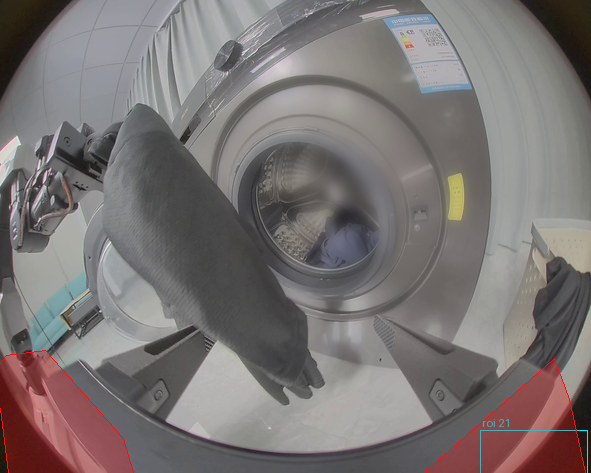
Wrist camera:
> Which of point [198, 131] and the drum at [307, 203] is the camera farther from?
Of the pair point [198, 131] and the drum at [307, 203], the one farther out is the drum at [307, 203].
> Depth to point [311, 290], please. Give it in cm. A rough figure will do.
The distance from the camera to point [311, 290] comes out to 34 centimeters.
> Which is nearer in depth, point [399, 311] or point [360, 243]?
Of point [399, 311] and point [360, 243], the one in front from the camera's view is point [399, 311].
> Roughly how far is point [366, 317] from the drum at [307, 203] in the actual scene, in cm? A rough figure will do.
distance from point [366, 317] to the drum at [307, 203] is roughly 43 centimeters
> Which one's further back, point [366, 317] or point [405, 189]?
Between point [366, 317] and point [405, 189], the greater distance from the camera belongs to point [366, 317].
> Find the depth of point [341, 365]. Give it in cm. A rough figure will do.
The z-distance from the camera to point [341, 365] is 41 centimeters.
